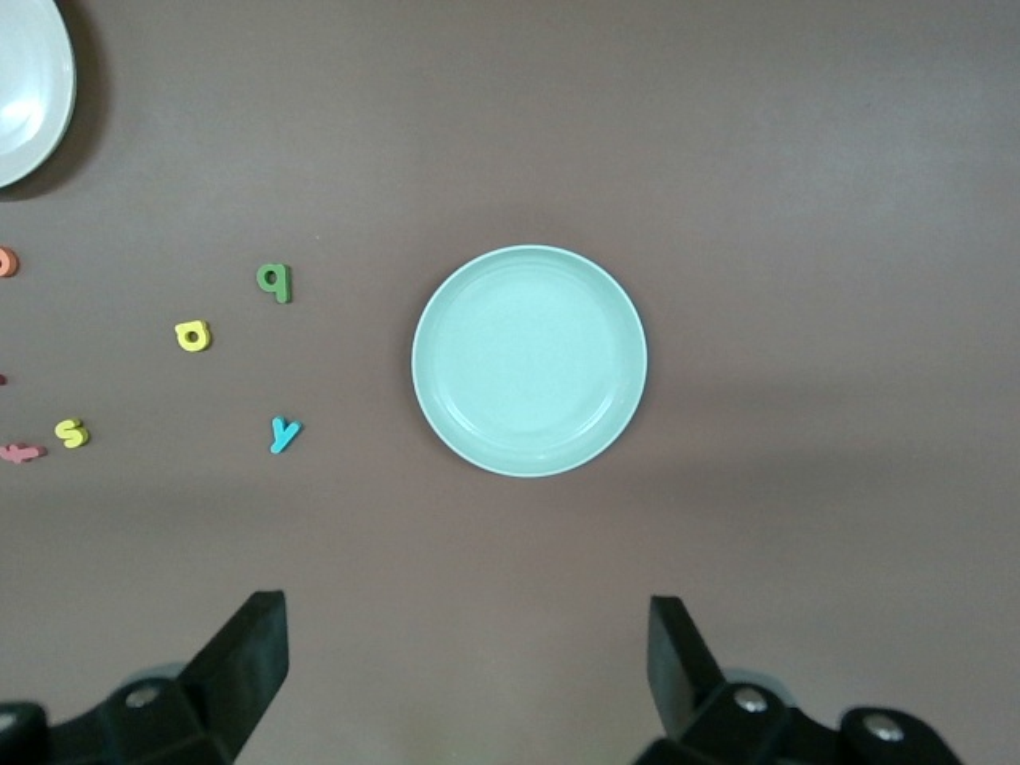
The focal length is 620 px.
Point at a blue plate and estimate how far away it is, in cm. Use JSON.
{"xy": [529, 357], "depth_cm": 54.2}
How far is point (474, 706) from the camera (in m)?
0.620
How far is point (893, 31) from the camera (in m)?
0.499
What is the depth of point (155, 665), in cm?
60.1
